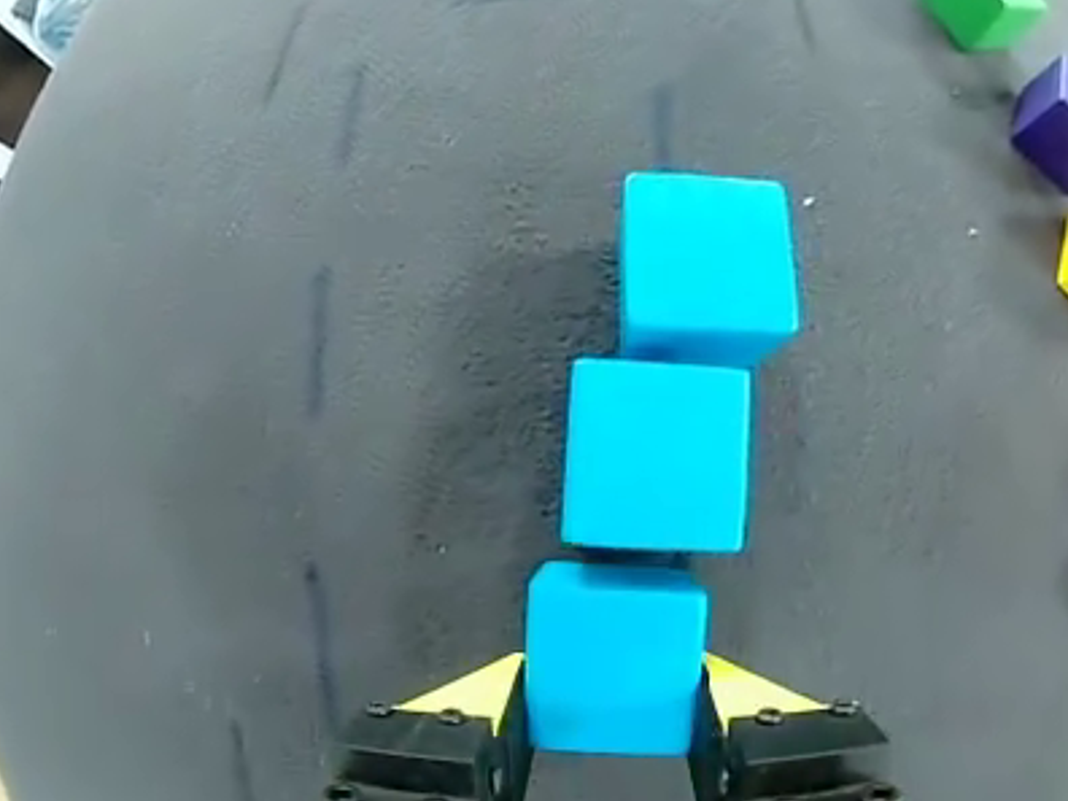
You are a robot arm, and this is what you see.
breadth of the end blue cube at (610,656) (meters) = 0.03
the end blue cube at (610,656) depth from viewpoint (meters) = 0.09
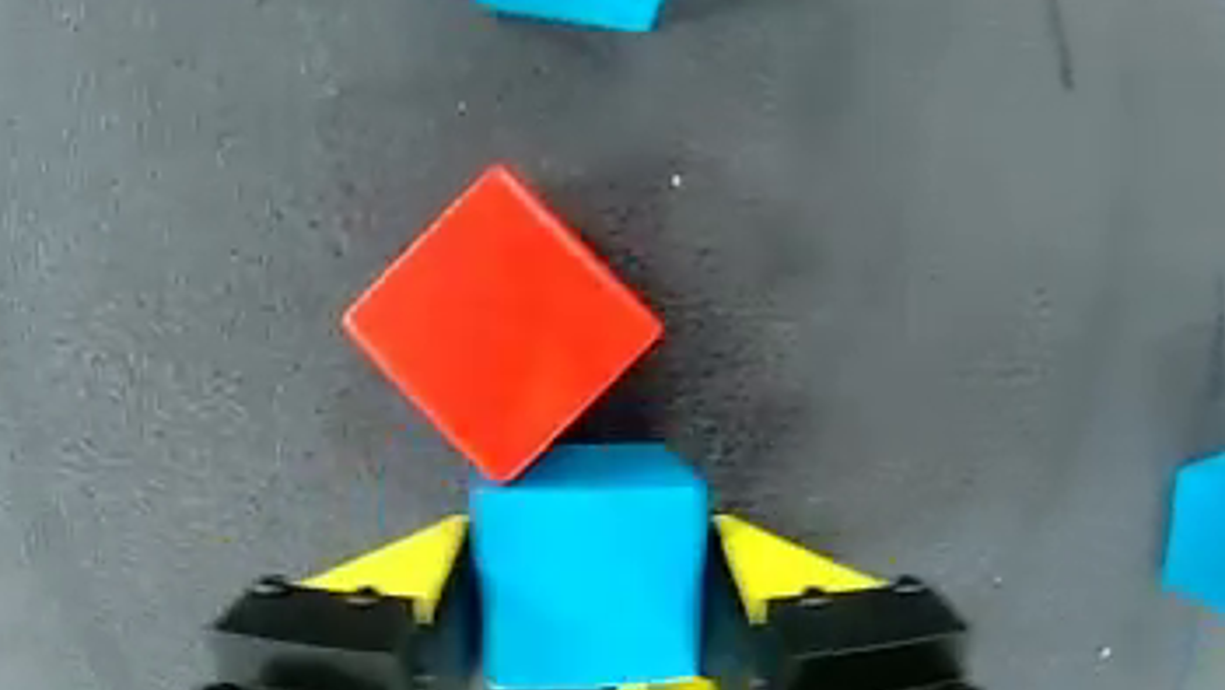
breadth of the red cube at (498,323) (meters) = 0.03
the red cube at (498,323) depth from viewpoint (meters) = 0.09
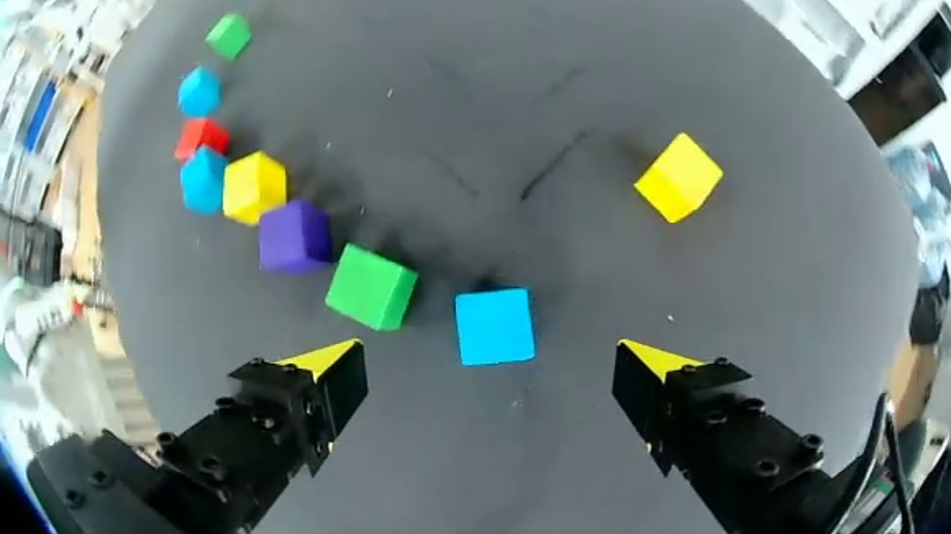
breadth of the blue cube at (494,325) (meters) = 0.03
the blue cube at (494,325) depth from viewpoint (meters) = 0.13
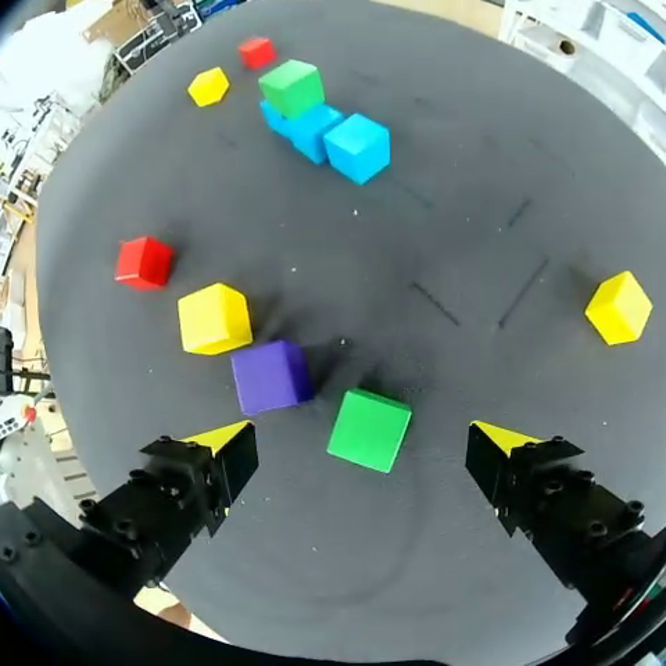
breadth of the small green cube at (369,429) (meters) = 0.03
the small green cube at (369,429) depth from viewpoint (meters) = 0.12
